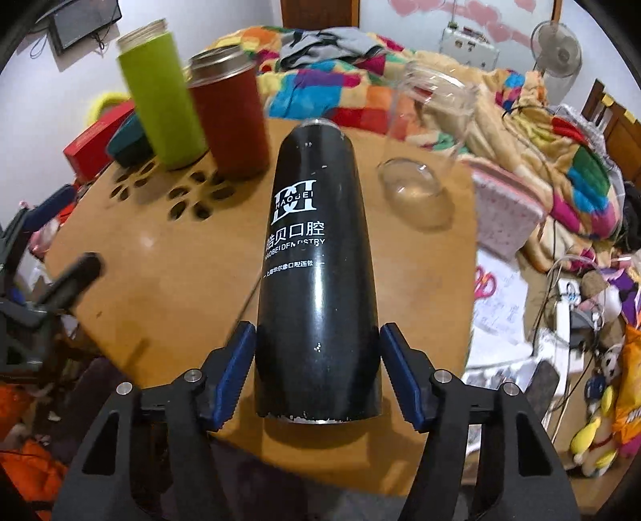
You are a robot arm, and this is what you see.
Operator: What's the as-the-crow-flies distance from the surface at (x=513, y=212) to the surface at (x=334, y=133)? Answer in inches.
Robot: ~13.2 inches
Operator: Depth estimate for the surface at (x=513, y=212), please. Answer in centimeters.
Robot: Looks like 30.0 centimeters.
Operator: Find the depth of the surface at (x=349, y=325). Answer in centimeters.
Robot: I'd estimate 10.2 centimeters.
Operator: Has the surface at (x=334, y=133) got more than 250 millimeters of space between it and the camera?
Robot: Nope.
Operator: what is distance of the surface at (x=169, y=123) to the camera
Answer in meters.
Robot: The surface at (x=169, y=123) sits about 0.191 meters away.
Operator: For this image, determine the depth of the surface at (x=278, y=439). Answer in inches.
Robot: 5.0 inches.
